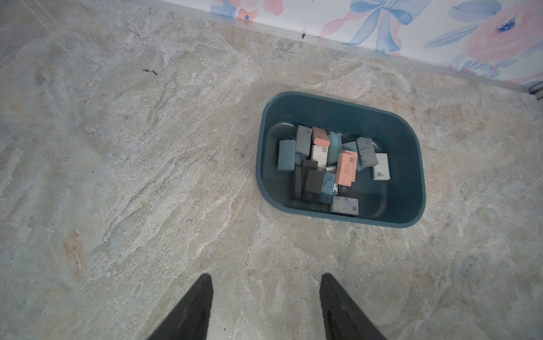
When the spot at (162, 211) and the spot at (463, 196) are compared by camera distance, the farther is the spot at (463, 196).
The camera depth at the spot at (73, 198) is 10.0 inches.
The spot at (288, 265) sits 10.9 inches from the camera.
The picture puts the spot at (173, 264) at a depth of 10.0 inches.
The picture puts the spot at (74, 230) at a depth of 9.6 inches.
The spot at (79, 99) appears at a camera distance of 11.2 inches.
Measured point to point, the spot at (74, 230) and the spot at (288, 265) are 11.3 inches apart.
